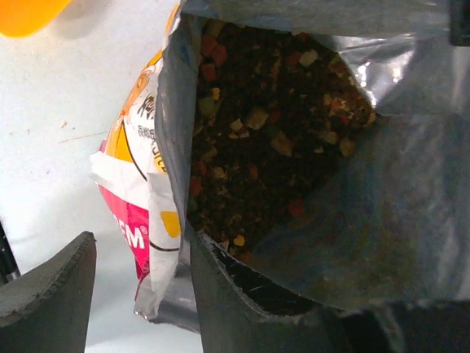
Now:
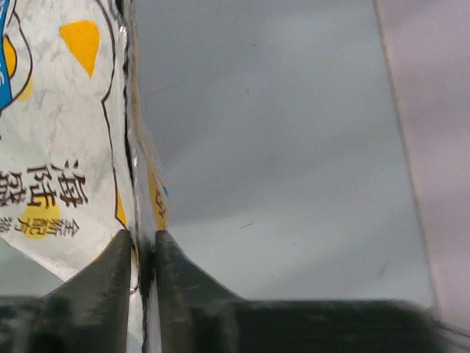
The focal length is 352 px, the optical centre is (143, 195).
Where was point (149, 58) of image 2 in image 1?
hidden
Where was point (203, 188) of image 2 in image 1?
hidden
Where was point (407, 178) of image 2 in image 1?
out of view
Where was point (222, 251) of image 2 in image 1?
hidden
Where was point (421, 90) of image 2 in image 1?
out of view
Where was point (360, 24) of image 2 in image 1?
out of view
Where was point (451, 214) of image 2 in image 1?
out of view
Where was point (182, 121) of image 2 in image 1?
hidden
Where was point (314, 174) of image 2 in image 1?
hidden
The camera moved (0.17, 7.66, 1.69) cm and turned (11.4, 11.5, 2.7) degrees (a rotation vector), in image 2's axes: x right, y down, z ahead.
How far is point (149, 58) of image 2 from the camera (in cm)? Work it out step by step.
In image 1: hidden, so can't triangulate
Depth by eye ≈ 42.4 cm
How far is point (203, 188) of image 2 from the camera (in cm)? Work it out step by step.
In image 1: hidden, so can't triangulate
Depth by eye ≈ 44.7 cm
